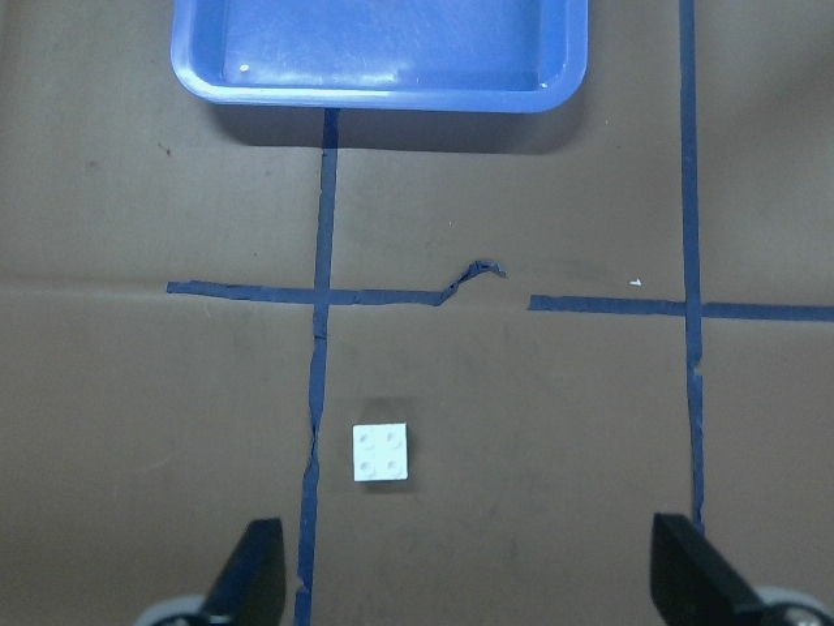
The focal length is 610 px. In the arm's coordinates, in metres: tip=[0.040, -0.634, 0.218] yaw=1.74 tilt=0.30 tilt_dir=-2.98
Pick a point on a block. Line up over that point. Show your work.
Block: at (381, 444)
Where the gripper would land: (442, 474)
Error right in the picture ≈ -0.036 m
Error up in the picture ≈ 0.019 m
Picture right, in the arm's axes = (cos(yaw), sin(yaw)) = (cos(1.74), sin(1.74)) = (-0.168, 0.986)
Picture up, in the arm's axes = (-sin(yaw), cos(yaw)) = (-0.986, -0.168)
Move = error right × picture right + error up × picture up = -0.036 × (-0.168, 0.986) + 0.019 × (-0.986, -0.168) = (-0.013, -0.039) m
Goal = tip + move = (0.040, -0.634) + (-0.013, -0.039) = (0.027, -0.673) m
Length of the move = √((-0.013)² + (-0.039)²) = 0.041 m
Already lined up (within 0.02 m)? 0.041 ≥ 0.02, so no
